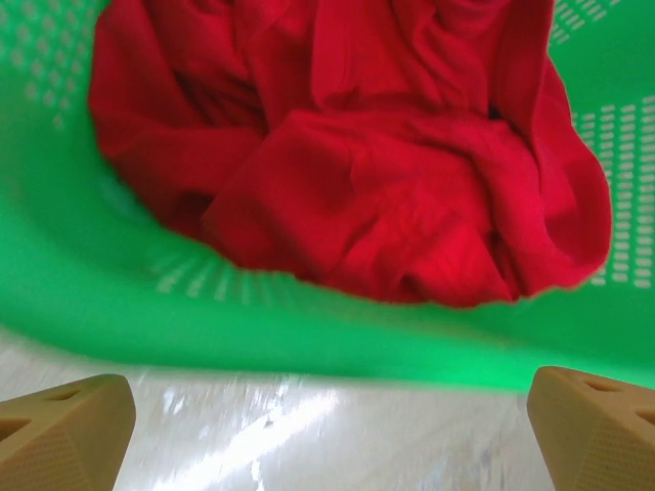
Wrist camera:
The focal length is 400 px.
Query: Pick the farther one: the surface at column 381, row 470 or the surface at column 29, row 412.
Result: the surface at column 381, row 470
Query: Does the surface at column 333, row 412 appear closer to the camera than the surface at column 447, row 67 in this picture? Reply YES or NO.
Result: NO
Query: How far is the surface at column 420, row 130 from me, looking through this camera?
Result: 15.4 cm
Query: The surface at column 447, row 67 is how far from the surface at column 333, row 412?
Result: 17.8 cm
